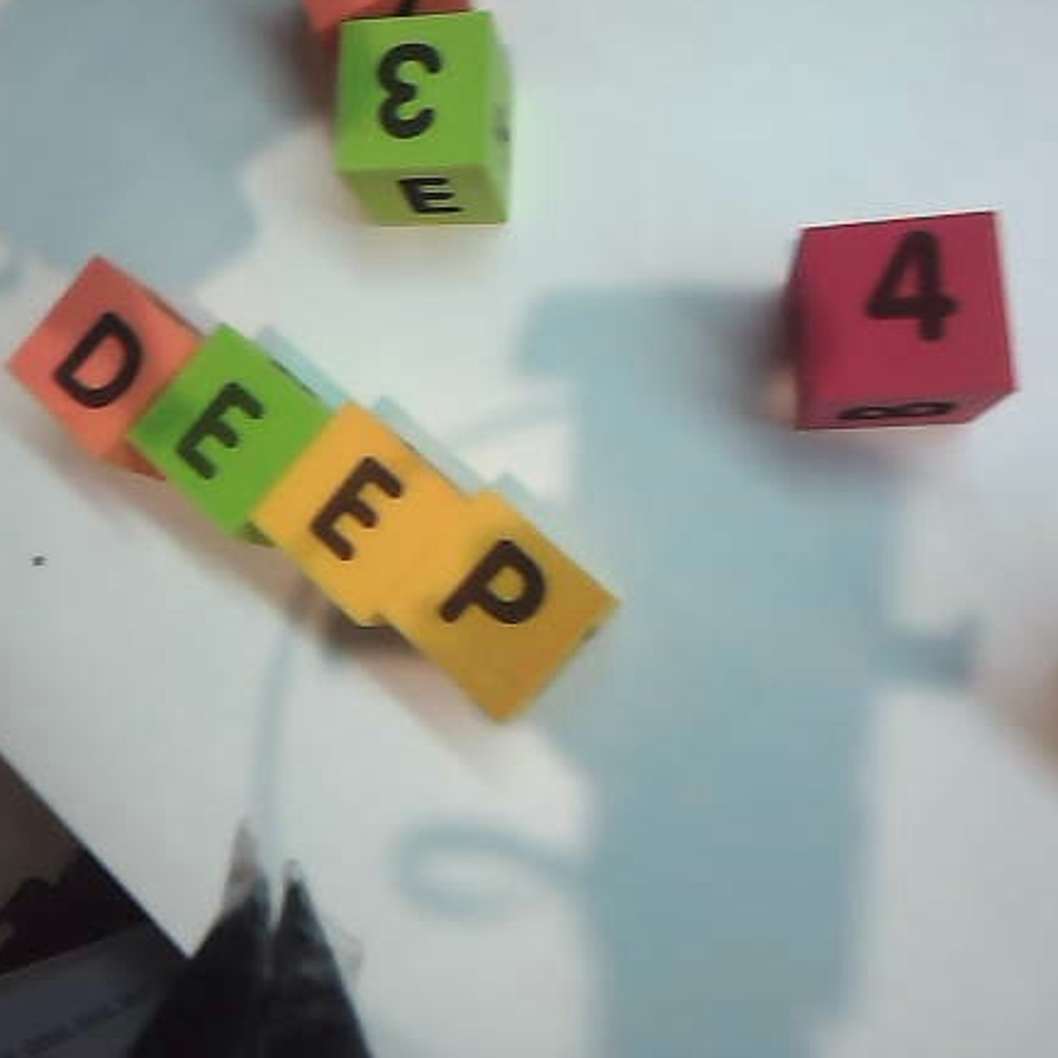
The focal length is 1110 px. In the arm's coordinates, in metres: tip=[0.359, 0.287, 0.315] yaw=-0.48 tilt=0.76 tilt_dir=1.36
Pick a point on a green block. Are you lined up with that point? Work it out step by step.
Green block: at (422, 145)
Going straight down, the gripper lands at: (566, 736)
Gap right in the picture ≈ -0.038 m
Gap up in the picture ≈ 0.183 m
Picture right, in the arm's axes = (cos(yaw), sin(yaw)) = (cos(-0.48), sin(-0.48)) = (0.887, -0.462)
Picture up, in the arm's axes = (-sin(yaw), cos(yaw)) = (0.462, 0.887)
Move = gap right · picture right + gap up · picture up = -0.038 · (0.887, -0.462) + 0.183 · (0.462, 0.887) = (0.051, 0.180) m
Target = tip + move = (0.359, 0.287) + (0.051, 0.180) = (0.410, 0.467) m
Distance to move = √(0.051² + 0.180²) = 0.187 m
Lined up (within 0.02 m)? 0.187 ≥ 0.02, so no
